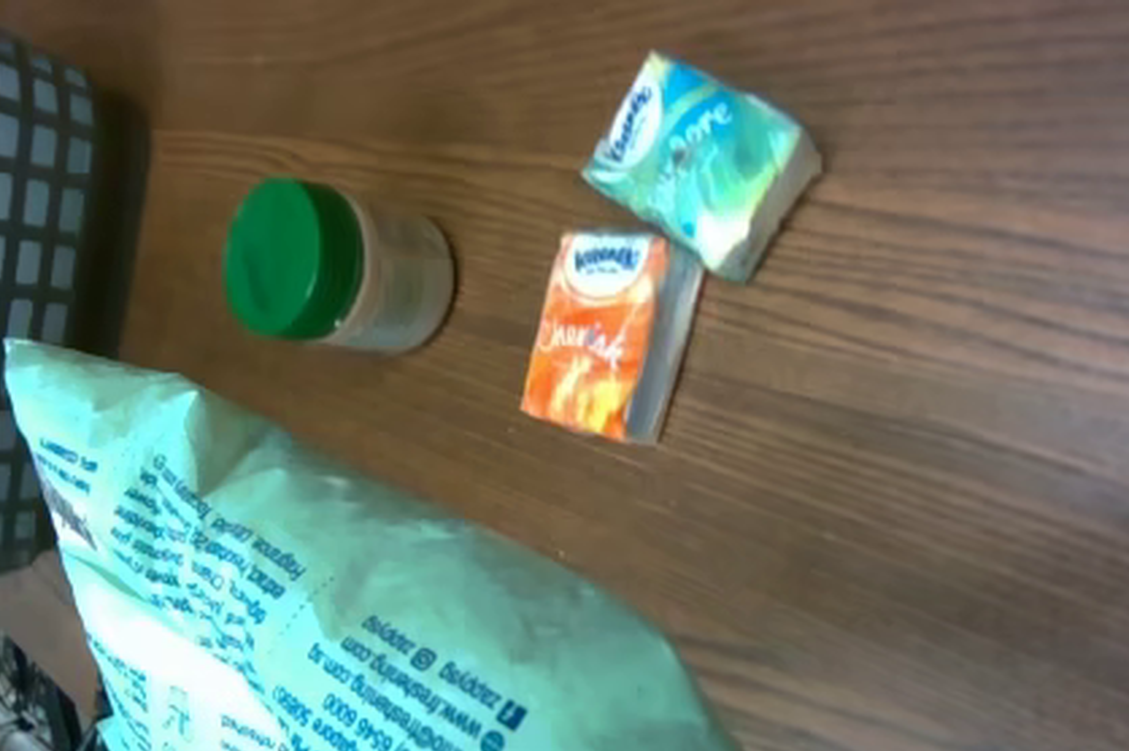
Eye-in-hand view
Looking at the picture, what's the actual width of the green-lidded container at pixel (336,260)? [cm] About 6.0 cm.
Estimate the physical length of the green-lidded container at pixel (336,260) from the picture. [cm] About 10.1 cm.
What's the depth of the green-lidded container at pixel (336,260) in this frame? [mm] About 350 mm.
